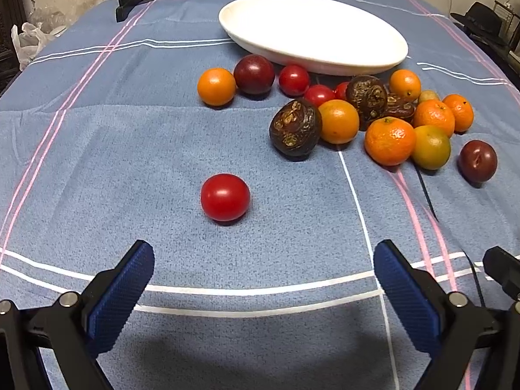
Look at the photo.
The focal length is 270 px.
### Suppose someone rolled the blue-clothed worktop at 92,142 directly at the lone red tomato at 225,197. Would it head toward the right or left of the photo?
Right.

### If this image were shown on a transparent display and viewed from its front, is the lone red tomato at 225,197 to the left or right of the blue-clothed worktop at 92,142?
Right.

